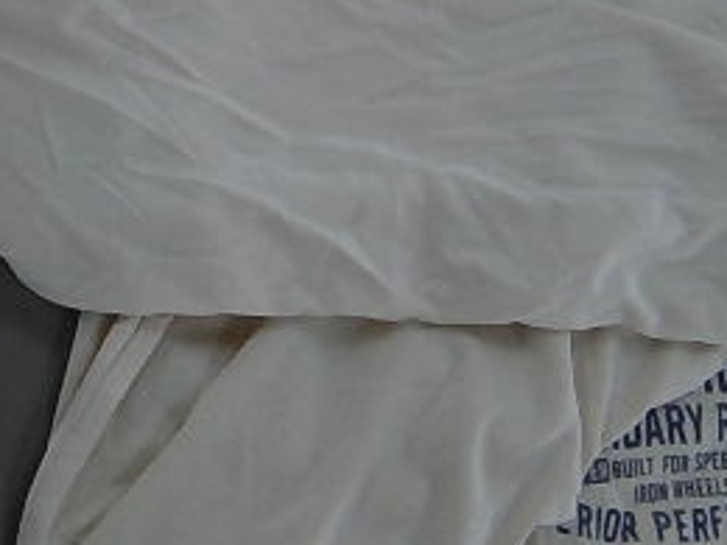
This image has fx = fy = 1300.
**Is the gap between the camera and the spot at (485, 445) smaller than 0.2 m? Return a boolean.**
false

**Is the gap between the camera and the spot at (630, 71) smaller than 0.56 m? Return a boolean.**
true

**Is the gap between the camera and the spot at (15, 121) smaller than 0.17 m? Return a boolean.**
false

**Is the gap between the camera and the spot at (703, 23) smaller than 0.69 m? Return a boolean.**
true

